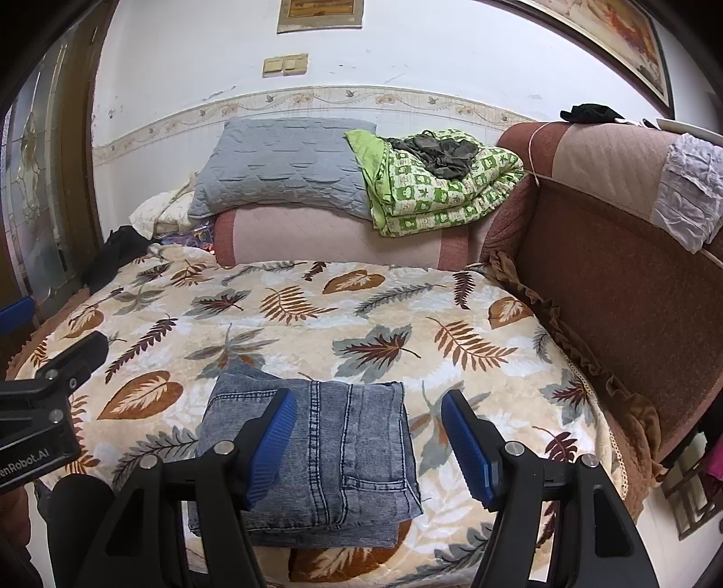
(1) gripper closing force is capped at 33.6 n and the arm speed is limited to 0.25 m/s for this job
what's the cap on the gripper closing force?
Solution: the closing force is capped at 33.6 n.
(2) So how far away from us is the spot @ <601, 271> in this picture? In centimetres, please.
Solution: 43.4 centimeters
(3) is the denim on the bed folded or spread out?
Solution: folded up
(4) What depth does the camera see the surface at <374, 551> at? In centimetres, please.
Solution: 21.6 centimeters
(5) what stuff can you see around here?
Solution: folded denim, leaf-print sheet, pillow, green and white bedding, sofa backrest, wall switches, framed picture, gripper fingers
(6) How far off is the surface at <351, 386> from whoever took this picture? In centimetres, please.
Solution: 33.4 centimeters
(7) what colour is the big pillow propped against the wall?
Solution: it's a bluish grey.
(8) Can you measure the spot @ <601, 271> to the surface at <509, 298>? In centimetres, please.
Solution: 25.9 centimeters
